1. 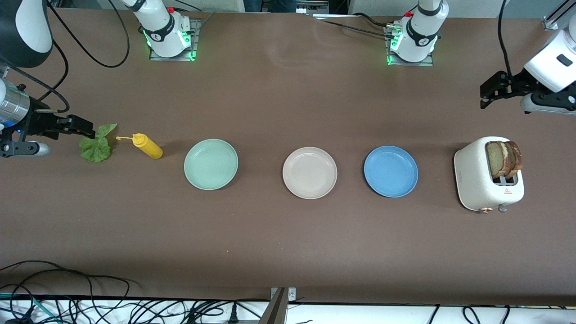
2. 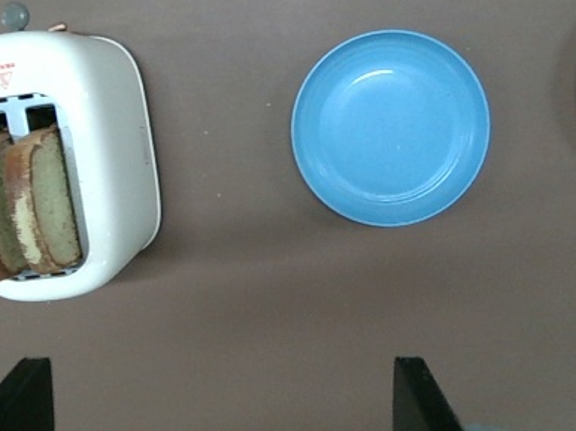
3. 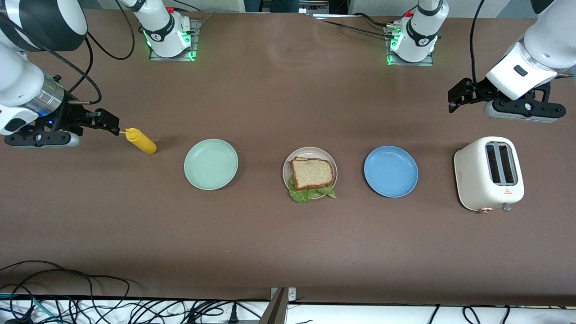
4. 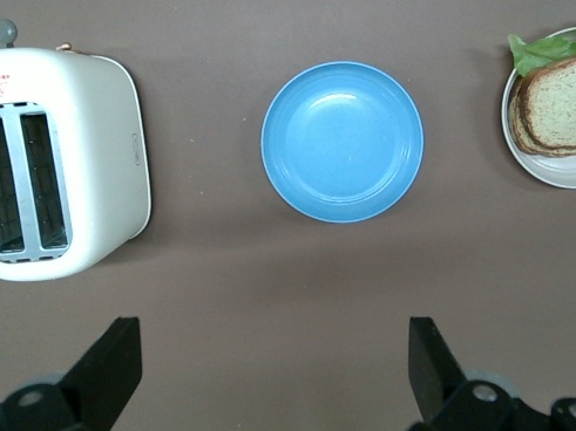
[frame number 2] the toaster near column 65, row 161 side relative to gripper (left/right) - left
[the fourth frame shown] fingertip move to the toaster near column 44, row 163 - 24.7 centimeters left, then 2.9 centimeters up, then 28.5 centimeters forward
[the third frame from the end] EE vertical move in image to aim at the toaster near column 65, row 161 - up
